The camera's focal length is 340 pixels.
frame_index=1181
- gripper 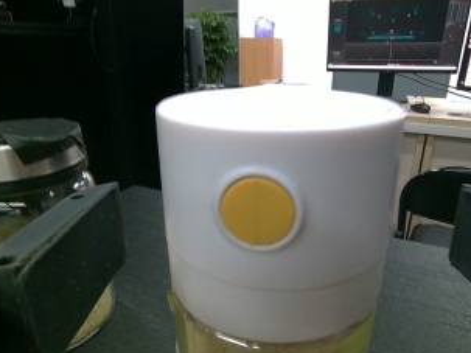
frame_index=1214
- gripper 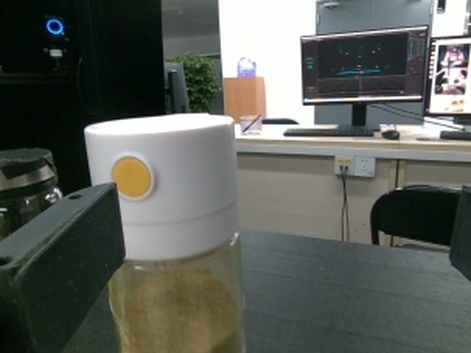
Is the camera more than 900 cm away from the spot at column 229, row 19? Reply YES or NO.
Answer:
NO
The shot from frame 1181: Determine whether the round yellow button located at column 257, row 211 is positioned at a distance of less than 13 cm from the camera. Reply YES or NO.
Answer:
YES
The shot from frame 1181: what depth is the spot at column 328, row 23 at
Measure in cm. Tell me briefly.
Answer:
159.9 cm.
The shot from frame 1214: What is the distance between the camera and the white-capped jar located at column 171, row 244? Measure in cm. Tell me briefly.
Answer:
Its depth is about 12.3 cm.
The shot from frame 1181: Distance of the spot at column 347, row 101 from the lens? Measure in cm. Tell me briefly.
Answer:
Depth: 6.8 cm.
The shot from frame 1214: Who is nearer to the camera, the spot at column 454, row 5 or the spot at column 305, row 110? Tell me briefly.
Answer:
The closer one is the spot at column 454, row 5.
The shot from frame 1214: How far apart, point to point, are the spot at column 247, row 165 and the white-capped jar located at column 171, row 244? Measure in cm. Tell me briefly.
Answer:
Looks like 152.5 cm.
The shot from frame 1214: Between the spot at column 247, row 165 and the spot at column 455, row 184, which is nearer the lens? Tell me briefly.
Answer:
I'd say the spot at column 455, row 184.
